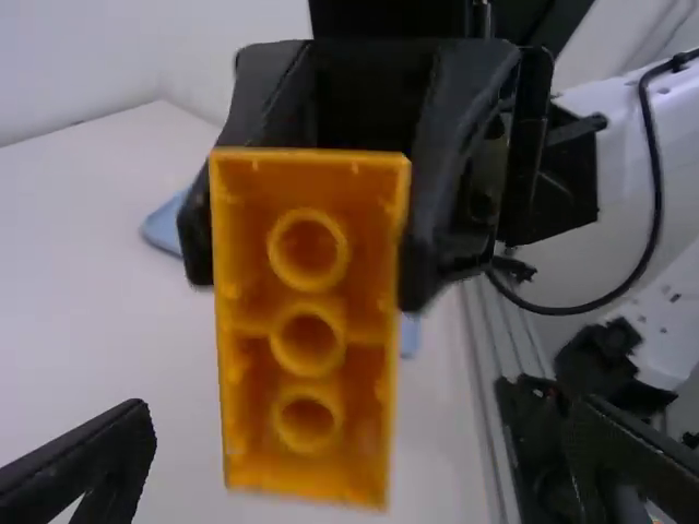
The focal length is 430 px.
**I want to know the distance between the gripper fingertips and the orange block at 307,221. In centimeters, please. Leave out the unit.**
5.0

